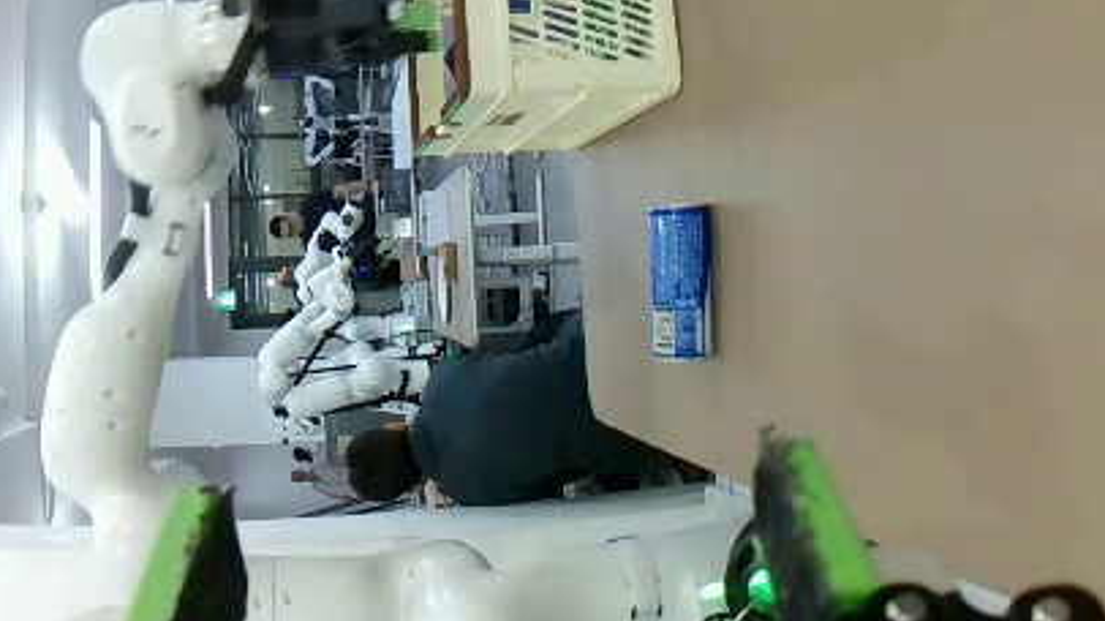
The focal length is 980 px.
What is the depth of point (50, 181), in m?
3.881
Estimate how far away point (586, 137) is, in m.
1.131
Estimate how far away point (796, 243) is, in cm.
68.1
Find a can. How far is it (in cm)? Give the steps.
Position in the image: (681, 230)
Edge pixels: (680, 205), (680, 360)
Size in the image = 360 - 205 = 155 px
Actual size: about 13.4 cm
Depth = focal length * actual size / size in the image = 980 * 13.4 / 155 = 84.7 cm
